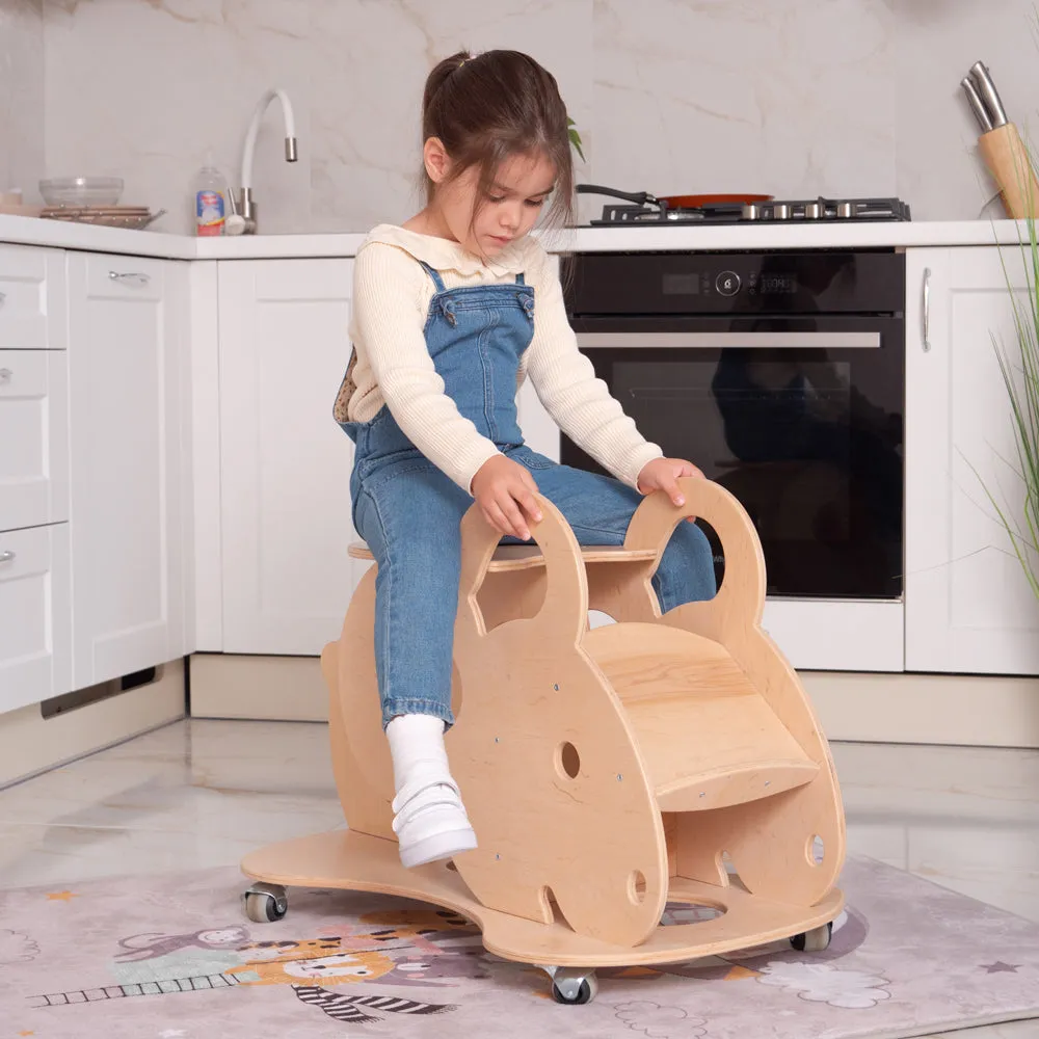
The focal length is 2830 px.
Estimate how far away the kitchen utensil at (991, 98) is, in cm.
579.3
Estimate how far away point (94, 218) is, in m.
5.477
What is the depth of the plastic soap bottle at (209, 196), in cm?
598.0
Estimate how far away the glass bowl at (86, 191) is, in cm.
575.4
